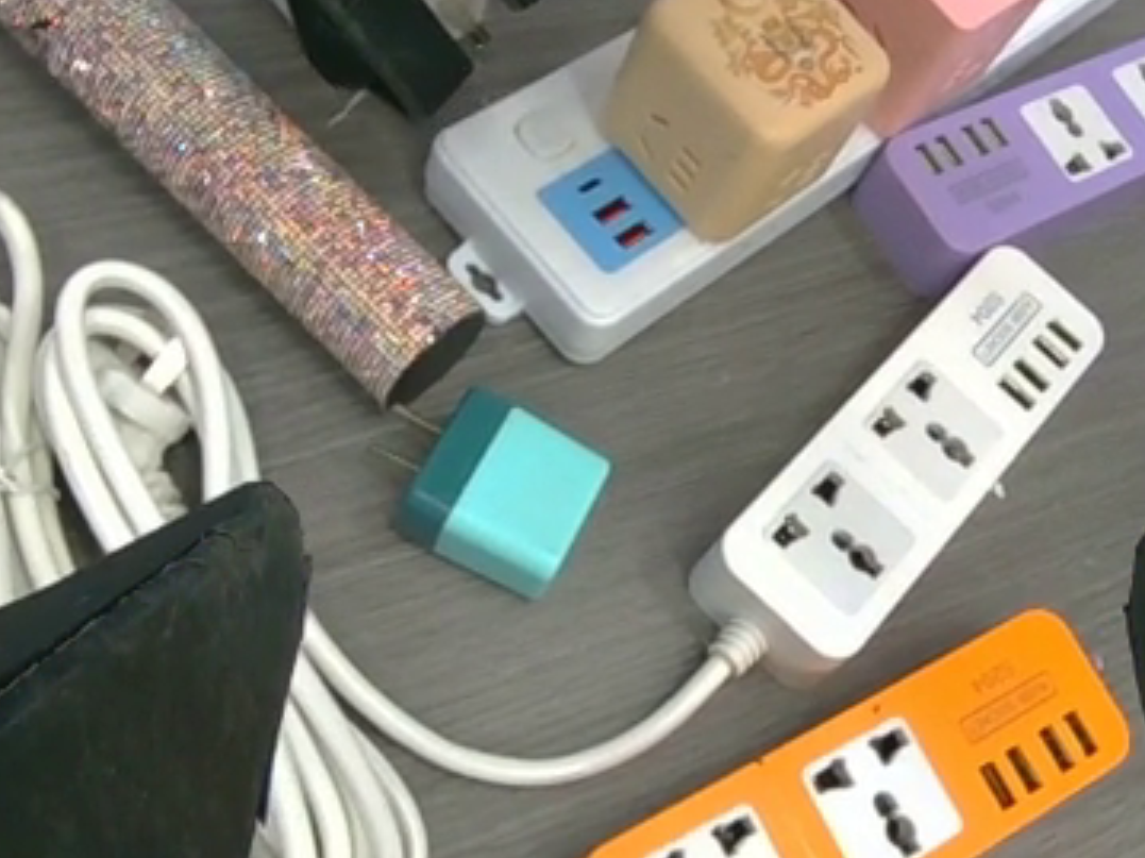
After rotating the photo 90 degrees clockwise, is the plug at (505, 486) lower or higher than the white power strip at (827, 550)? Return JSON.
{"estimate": "higher"}
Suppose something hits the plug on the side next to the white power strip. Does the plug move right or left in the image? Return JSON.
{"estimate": "left"}
